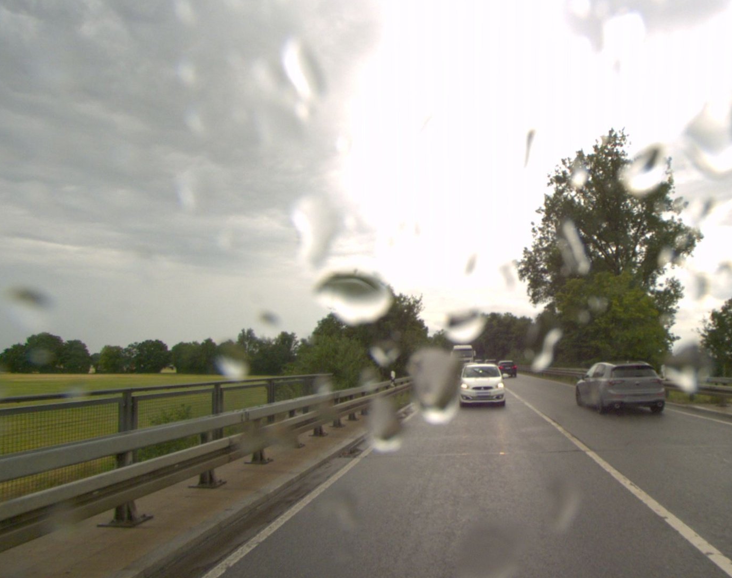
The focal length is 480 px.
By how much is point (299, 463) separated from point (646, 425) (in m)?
8.18

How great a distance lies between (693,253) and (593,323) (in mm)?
19213

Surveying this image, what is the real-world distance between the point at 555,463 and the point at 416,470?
2.31 meters

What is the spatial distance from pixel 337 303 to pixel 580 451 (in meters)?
49.1

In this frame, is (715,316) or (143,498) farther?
(715,316)

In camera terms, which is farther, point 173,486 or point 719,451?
point 719,451

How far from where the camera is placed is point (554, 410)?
15015 mm

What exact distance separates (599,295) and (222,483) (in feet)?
120

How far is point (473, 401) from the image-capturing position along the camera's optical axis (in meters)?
15.5

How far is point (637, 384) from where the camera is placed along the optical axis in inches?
393

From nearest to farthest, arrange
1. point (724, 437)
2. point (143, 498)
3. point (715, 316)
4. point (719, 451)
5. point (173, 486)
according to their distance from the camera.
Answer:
point (143, 498) → point (173, 486) → point (719, 451) → point (724, 437) → point (715, 316)

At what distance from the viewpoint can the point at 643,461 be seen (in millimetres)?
6829

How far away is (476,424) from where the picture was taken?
39.3ft

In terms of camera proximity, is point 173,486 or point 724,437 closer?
point 173,486

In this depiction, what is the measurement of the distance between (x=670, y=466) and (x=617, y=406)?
13.3ft

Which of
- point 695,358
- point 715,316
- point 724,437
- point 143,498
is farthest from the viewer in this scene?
point 695,358

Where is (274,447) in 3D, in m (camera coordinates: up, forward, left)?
(-2.28, 7.19, 1.27)

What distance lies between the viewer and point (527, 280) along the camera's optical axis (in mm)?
59845

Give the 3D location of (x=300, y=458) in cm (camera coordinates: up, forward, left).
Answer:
(-285, 833, 108)

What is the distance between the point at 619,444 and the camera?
834 cm

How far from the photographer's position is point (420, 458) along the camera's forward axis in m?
8.09

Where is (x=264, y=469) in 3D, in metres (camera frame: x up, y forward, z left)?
(-2.67, 7.37, 1.47)

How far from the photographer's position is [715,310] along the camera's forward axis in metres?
51.3
